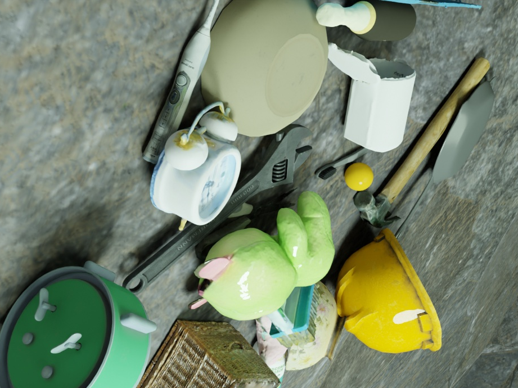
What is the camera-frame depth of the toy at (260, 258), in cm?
60.5
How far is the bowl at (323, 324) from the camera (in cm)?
79.8
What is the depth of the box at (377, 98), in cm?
61.4
